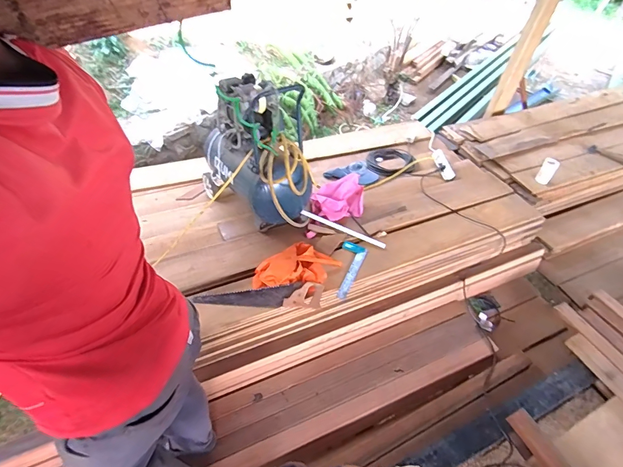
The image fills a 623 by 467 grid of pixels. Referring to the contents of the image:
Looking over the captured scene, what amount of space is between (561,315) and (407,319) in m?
0.81

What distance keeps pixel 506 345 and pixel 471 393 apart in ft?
1.21

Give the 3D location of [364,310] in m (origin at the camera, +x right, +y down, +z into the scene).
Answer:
(0.238, 0.344, 1.632)

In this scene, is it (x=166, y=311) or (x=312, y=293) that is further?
(x=312, y=293)

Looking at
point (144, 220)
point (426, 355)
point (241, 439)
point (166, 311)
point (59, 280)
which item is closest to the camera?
point (59, 280)

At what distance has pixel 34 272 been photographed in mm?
356

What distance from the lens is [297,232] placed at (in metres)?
1.71

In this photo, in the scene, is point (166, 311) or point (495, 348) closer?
point (166, 311)

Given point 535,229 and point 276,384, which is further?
point 535,229

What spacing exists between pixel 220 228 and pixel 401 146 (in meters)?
1.38

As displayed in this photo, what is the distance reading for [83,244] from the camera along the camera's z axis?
419 millimetres

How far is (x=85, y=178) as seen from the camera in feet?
1.26

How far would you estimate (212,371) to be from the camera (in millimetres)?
1379

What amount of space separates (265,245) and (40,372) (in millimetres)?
1164

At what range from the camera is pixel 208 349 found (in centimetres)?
134.8

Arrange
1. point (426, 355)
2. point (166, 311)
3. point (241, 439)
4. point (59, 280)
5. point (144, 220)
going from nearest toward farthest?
point (59, 280) < point (166, 311) < point (241, 439) < point (426, 355) < point (144, 220)

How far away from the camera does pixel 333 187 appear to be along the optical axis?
6.013 ft

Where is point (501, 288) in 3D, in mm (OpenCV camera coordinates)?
(1075, 314, 2073)

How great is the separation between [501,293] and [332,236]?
1084 millimetres

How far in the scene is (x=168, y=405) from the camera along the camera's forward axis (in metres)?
0.75

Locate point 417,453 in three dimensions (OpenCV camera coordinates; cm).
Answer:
(38.2, 79.2, 131.8)

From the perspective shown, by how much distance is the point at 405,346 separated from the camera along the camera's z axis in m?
1.64

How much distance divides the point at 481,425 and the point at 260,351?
906 mm
